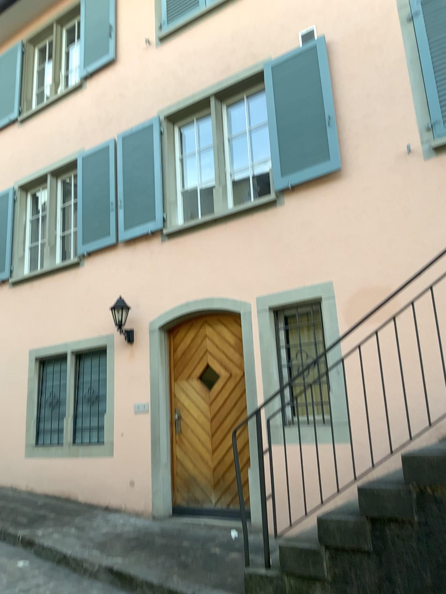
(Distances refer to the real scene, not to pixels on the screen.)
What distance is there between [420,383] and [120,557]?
2748mm

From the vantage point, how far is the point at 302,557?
3.06 metres

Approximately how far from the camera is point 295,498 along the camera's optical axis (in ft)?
14.1

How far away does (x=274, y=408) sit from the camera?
4.61 m

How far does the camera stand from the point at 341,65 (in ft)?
15.5

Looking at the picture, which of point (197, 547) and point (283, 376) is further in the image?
point (283, 376)

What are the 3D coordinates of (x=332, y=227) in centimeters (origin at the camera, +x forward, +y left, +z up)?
(461, -100, 63)

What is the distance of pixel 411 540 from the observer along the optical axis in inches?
108

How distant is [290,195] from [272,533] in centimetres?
305

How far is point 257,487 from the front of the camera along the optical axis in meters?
3.39

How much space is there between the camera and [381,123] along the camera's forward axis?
4.50 m

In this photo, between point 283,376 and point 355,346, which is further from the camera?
point 283,376

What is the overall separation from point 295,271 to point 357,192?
0.92m

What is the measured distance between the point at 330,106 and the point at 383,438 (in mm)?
3068

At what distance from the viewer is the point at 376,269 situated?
432 centimetres

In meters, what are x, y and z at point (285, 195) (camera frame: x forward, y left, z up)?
(4.91, -0.61, 0.99)

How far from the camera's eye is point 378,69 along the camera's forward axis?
4555mm

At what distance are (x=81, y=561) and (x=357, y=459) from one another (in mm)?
2369

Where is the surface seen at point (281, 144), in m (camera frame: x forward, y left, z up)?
(4.90, -0.56, 1.49)

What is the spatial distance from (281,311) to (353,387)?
1057 millimetres
